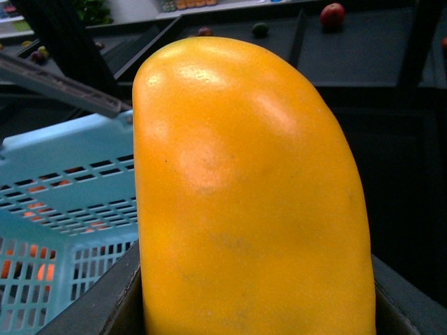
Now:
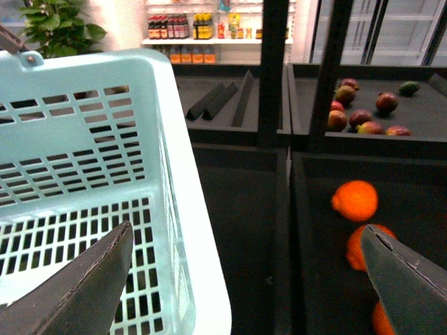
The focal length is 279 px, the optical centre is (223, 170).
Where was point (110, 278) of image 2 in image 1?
on the gripper
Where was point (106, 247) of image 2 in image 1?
on the gripper
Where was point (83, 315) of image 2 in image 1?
on the gripper
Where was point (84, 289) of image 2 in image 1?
on the gripper
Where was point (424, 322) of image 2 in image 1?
on the gripper
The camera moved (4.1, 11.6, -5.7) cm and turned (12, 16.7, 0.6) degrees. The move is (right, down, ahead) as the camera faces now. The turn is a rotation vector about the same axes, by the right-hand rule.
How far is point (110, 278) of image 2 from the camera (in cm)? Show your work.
Match in image 1: it moves with the camera, so can't triangulate
Depth by eye ≈ 8.4 cm
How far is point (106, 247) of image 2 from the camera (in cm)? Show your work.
Match in image 1: it moves with the camera, so can't triangulate
Depth by eye ≈ 8.3 cm
